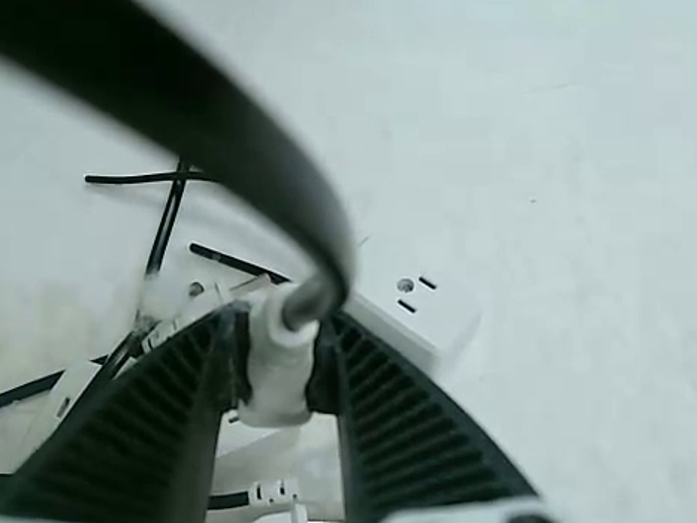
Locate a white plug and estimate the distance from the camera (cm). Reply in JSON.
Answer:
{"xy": [274, 378], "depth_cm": 12.4}

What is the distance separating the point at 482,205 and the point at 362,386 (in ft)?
0.57

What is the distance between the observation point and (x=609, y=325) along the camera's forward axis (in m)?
0.24

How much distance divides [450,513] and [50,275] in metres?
0.24

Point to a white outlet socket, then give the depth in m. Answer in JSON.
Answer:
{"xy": [419, 301], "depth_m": 0.228}

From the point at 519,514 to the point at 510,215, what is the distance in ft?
0.65

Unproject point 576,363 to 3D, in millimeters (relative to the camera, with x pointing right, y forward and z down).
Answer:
(77, 233, 34)

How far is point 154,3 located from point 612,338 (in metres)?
0.29

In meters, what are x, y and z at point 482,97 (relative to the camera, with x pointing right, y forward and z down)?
(0.059, 0.301, -0.073)

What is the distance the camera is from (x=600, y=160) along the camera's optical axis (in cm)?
27.7

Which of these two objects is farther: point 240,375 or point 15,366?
point 15,366

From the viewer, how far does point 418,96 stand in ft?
1.00

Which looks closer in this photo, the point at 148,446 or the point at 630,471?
the point at 148,446

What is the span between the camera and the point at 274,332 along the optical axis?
120 mm

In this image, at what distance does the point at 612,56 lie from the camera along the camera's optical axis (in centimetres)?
30.7

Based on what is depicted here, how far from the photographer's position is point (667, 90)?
0.29 meters

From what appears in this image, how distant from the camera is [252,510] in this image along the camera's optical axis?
0.21 meters

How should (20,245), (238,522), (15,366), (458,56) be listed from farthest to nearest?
(458,56)
(20,245)
(15,366)
(238,522)

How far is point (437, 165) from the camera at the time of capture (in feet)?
0.93
